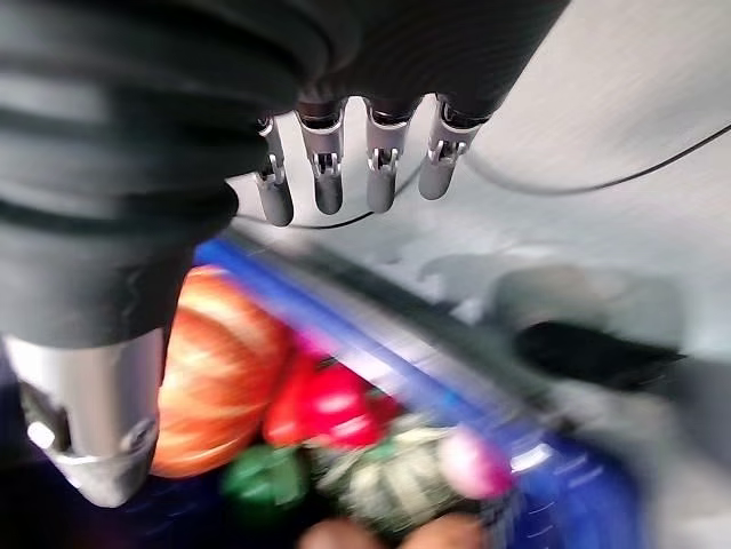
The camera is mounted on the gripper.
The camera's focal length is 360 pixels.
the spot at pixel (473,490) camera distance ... 30.2 cm.
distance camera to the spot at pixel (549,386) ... 47.4 cm.
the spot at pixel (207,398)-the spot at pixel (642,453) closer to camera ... The spot at pixel (207,398).
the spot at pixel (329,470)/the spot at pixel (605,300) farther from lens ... The spot at pixel (605,300).
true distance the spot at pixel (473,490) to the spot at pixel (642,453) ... 28.0 cm.
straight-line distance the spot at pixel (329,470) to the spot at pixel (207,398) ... 14.2 cm.
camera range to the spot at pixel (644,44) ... 44.3 cm.
